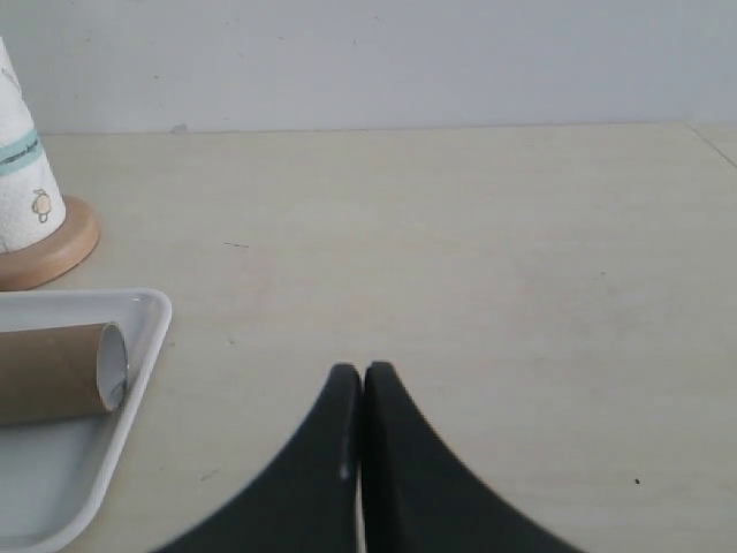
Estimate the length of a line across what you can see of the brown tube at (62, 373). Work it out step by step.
True span ≈ 4.9 cm
Endpoints: (58, 328), (66, 417)
Span in pixels = √((66 - 58)² + (417 - 328)²) = 89 px
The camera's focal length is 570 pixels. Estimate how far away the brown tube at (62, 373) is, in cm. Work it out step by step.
Depth = focal length × true span / span in pixels = 570 × 4.9 / 89 = 31.4 cm
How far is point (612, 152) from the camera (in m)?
0.610
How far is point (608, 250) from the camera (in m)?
0.463
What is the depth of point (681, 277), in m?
0.433
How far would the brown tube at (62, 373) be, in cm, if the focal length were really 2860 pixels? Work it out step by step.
Depth = focal length × true span / span in pixels = 2860 × 4.9 / 89 = 157.5 cm
